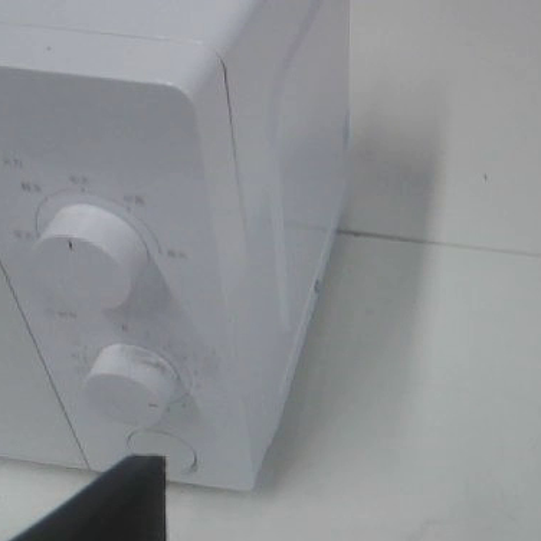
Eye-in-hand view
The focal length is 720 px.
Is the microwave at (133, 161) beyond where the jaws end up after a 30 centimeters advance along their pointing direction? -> No
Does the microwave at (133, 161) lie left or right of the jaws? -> left
